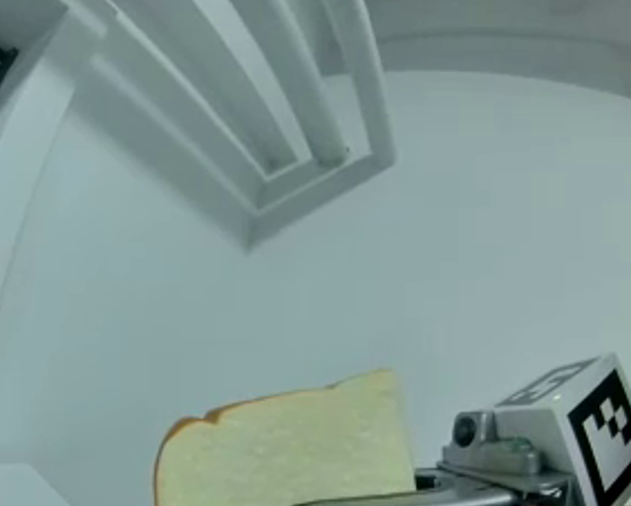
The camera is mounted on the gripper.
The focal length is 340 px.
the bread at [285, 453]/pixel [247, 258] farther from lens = pixel [247, 258]
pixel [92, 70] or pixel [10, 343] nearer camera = pixel [10, 343]
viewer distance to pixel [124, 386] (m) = 0.796
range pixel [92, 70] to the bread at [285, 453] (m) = 0.934
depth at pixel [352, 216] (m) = 1.357
